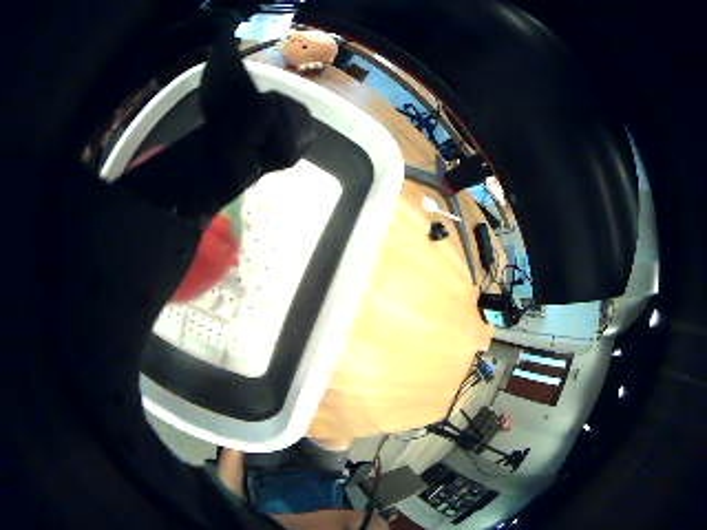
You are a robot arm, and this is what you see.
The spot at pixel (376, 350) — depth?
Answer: roughly 278mm
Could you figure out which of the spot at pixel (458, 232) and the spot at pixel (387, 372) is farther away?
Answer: the spot at pixel (458, 232)
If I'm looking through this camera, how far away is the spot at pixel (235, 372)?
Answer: roughly 166mm
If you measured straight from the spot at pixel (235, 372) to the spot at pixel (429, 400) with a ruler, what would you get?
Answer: roughly 487mm
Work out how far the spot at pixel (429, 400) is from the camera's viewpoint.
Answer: roughly 349mm
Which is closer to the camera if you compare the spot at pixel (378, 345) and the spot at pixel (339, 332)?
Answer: the spot at pixel (339, 332)
